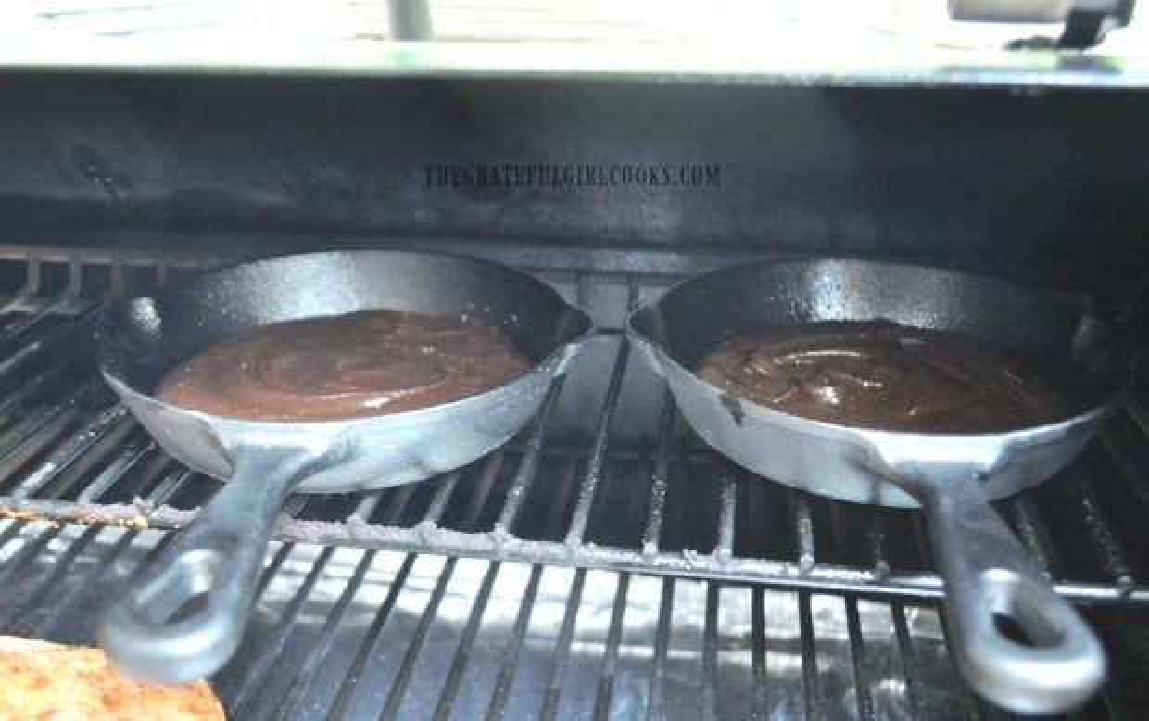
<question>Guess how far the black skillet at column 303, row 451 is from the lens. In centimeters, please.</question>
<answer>40.8 cm</answer>
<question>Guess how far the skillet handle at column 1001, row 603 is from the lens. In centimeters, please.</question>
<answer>34.8 cm</answer>
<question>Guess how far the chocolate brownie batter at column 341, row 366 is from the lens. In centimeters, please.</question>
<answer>52.1 cm</answer>
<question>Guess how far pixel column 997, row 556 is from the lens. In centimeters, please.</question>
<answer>35.3 cm</answer>
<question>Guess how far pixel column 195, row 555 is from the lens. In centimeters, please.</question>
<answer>36.2 cm</answer>
